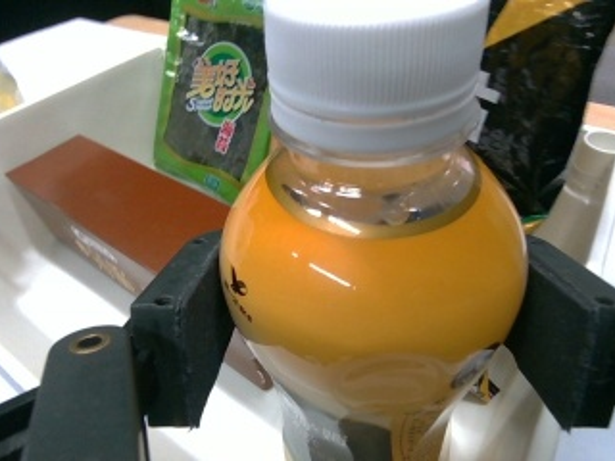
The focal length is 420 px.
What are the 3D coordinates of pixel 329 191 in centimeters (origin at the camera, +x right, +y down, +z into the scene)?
(0.4, -0.6, 6.6)

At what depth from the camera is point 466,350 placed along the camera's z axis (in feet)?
0.217

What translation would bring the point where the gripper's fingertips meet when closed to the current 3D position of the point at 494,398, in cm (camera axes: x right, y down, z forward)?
(6.5, 6.5, 6.1)

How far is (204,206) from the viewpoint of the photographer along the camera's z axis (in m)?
0.202

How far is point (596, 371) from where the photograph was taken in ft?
0.223

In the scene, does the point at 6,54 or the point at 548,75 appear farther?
the point at 6,54

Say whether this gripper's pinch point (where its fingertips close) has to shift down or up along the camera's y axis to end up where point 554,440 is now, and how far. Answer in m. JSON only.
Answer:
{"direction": "down", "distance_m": 0.035}

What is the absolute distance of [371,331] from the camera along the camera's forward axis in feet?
0.205

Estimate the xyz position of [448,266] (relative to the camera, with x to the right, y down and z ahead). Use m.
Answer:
(0.022, 0.006, 0.064)

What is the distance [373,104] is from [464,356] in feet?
0.139

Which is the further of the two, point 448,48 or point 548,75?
point 548,75

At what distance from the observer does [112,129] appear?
0.287 meters

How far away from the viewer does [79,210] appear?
8.19 inches

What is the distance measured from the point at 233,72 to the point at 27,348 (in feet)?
0.605

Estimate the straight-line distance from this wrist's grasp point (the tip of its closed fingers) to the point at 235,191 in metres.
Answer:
0.162

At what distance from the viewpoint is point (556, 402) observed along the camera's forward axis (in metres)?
0.075

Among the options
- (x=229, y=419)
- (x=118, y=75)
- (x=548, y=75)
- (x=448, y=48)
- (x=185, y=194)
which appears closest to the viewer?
(x=448, y=48)

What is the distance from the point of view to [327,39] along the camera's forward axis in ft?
0.171

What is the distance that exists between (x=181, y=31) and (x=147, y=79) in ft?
0.151

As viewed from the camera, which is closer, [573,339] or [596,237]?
[573,339]

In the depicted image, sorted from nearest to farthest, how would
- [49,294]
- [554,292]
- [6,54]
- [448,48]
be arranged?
[448,48], [554,292], [49,294], [6,54]

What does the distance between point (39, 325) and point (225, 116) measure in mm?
155

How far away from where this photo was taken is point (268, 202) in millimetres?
73

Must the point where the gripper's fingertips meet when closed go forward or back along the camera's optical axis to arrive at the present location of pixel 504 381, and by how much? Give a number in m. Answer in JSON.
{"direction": "forward", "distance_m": 0.063}

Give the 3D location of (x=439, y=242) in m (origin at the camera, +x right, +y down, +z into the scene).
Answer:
(0.021, 0.002, 0.065)

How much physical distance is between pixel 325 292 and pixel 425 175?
0.079 ft

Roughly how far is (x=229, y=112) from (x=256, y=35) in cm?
4.7
